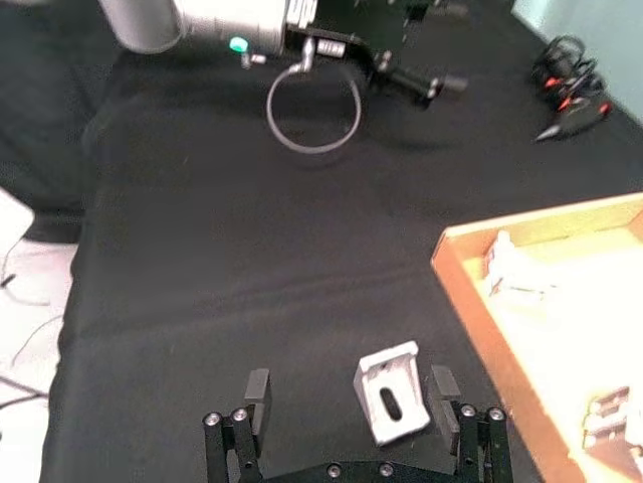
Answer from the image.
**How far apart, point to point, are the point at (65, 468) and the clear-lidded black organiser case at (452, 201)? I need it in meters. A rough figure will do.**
There isn't a clear-lidded black organiser case in this view.

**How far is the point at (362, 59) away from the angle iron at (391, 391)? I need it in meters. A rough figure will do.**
roughly 0.25 m

